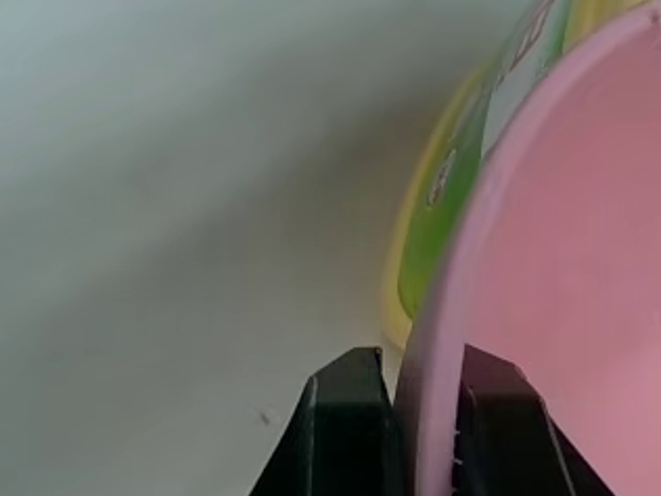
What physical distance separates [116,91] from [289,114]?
0.213 ft

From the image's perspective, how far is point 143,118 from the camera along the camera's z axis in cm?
30.8

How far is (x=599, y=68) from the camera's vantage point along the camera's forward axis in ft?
0.298

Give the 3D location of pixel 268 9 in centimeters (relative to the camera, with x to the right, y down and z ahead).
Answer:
(-2.5, -9.8, 34.8)

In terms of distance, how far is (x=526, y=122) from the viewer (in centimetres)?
8.4

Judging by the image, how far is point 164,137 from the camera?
307 mm

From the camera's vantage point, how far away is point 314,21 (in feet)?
1.152

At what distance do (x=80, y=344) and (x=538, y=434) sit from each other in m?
0.217

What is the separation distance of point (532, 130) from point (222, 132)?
0.787 feet

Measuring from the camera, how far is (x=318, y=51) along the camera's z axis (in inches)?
13.55

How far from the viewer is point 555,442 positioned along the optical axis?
7.0cm

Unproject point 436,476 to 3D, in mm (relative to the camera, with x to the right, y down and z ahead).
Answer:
(9, 20, 69)

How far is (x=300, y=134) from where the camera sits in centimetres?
32.2

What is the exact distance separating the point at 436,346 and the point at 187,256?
221mm

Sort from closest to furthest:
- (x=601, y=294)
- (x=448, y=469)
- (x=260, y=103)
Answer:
(x=448, y=469)
(x=601, y=294)
(x=260, y=103)

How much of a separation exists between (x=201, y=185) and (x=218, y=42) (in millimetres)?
67

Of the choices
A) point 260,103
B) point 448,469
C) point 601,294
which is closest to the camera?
point 448,469

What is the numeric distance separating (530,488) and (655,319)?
3.11 inches

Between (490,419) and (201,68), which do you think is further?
(201,68)

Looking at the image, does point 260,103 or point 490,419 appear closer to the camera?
point 490,419

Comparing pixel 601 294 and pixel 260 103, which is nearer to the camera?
pixel 601 294

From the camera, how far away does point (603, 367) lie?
0.131 m

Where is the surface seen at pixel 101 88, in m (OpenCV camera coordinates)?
(-0.083, -0.058, 0.309)
